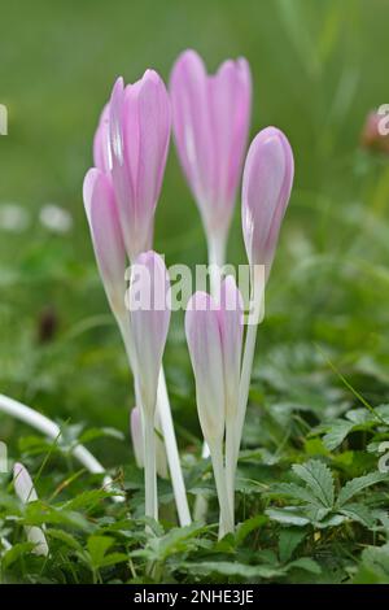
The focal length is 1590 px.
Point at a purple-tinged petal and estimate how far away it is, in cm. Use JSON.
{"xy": [212, 131], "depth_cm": 52.1}
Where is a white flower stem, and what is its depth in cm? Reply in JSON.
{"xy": [214, 288], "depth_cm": 50.3}
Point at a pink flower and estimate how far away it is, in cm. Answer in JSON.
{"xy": [217, 380], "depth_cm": 41.0}
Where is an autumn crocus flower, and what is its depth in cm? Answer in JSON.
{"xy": [131, 214], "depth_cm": 43.4}
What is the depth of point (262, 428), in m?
0.518
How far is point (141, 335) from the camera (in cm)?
41.3
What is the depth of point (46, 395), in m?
0.607
